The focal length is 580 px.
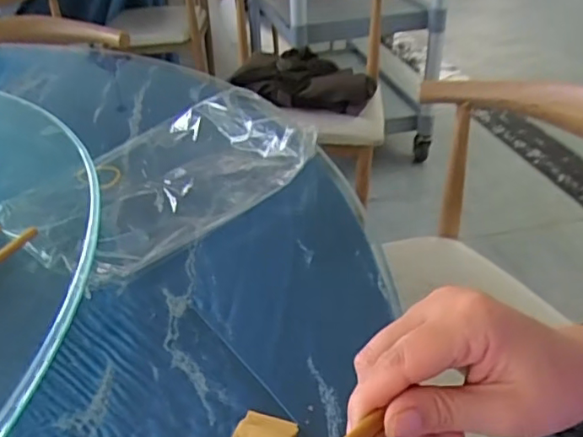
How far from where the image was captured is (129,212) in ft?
1.733

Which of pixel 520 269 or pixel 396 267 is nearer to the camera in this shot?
pixel 396 267

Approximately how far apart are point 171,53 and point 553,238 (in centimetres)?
163.1

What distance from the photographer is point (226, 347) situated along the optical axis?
0.395 m

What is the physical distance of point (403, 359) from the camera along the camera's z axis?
24.7 centimetres

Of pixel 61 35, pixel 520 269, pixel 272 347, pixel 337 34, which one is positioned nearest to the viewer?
pixel 272 347

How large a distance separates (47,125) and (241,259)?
0.323m

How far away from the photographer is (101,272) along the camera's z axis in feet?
1.469

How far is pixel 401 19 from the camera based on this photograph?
184.2cm

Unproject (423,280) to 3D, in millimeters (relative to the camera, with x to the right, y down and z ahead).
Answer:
(205, 97, 920)

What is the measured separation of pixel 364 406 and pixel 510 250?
1.488 metres

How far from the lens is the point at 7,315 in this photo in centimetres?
39.5

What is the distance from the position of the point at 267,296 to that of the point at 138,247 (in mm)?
125

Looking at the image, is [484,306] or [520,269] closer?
[484,306]

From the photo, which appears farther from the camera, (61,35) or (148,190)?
(61,35)

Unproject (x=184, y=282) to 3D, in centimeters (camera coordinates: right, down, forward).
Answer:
(-8.4, 5.0, 45.1)

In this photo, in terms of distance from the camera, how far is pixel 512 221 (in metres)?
1.684

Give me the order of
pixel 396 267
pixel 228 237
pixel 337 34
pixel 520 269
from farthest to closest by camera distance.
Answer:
pixel 337 34 > pixel 520 269 > pixel 396 267 > pixel 228 237

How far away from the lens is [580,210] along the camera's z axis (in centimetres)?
175.9

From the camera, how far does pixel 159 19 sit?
8.836 feet

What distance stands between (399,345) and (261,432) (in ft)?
0.376

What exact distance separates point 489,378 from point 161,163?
419 millimetres

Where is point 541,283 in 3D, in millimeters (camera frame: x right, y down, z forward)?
(633, 164, 1512)
